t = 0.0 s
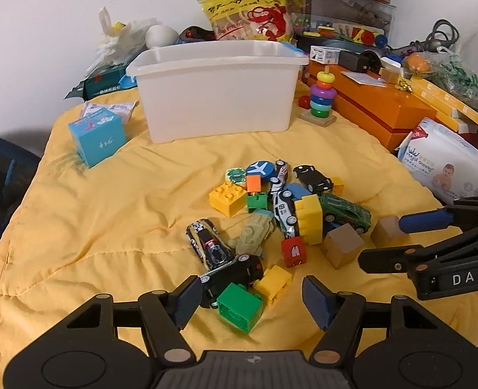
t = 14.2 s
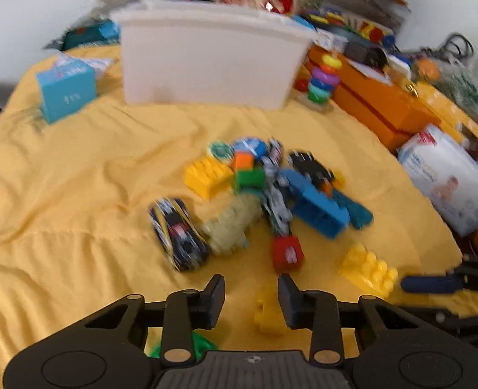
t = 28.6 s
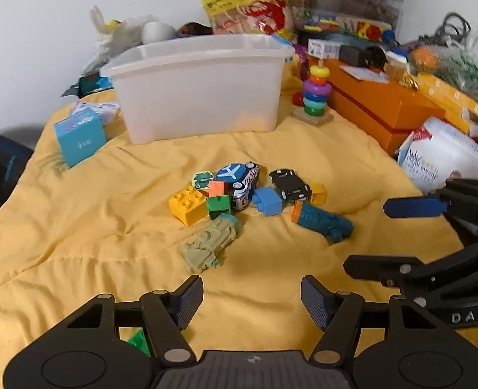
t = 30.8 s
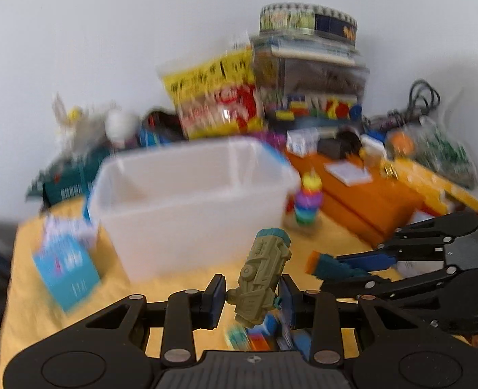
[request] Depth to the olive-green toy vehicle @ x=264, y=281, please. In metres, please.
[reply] 0.141 m
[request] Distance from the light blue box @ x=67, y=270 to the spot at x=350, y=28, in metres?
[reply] 0.749 m
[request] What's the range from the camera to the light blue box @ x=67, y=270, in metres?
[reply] 0.279 m
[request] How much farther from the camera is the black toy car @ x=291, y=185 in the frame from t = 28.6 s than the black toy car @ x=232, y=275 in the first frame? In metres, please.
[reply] 0.071 m
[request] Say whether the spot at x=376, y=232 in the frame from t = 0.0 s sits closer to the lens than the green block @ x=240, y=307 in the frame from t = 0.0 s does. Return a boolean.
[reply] False
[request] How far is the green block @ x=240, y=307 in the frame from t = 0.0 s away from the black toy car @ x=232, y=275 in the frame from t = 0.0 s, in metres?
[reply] 0.034 m
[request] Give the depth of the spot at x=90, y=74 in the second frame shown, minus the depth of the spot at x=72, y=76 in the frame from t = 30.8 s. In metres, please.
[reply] -0.264 m
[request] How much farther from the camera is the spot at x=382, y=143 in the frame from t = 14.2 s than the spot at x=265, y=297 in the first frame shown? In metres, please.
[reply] 0.176 m
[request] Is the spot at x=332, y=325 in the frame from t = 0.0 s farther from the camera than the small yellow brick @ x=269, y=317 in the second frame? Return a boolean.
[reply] False
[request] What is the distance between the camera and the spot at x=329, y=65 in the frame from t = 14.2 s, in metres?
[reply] 0.376 m
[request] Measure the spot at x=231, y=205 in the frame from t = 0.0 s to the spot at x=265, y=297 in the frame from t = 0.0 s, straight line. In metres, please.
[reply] 0.113 m
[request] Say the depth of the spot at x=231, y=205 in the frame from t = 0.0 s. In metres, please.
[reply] 0.281 m
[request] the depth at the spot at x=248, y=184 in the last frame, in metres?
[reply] 0.482 m
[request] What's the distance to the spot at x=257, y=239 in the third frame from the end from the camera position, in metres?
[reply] 0.204 m
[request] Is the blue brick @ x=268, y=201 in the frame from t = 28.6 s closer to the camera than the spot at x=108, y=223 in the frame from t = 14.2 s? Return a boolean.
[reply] False
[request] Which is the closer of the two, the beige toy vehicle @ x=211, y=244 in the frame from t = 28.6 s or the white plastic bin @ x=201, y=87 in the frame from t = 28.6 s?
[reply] The beige toy vehicle
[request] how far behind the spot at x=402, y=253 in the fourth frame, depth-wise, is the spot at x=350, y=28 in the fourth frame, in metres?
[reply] 0.302 m
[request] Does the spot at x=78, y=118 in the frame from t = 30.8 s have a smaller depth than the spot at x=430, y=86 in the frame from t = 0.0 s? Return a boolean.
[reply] False
